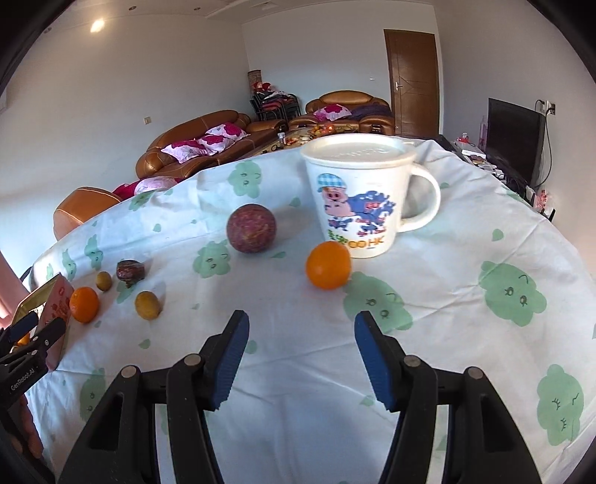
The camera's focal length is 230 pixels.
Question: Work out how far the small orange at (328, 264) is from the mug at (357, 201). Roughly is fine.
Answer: 5 cm

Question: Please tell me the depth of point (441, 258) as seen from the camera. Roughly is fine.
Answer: 18 cm

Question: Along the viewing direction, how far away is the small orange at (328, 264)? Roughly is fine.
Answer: 17 cm

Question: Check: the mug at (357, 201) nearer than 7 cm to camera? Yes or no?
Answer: No

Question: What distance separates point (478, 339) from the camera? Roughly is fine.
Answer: 12 cm

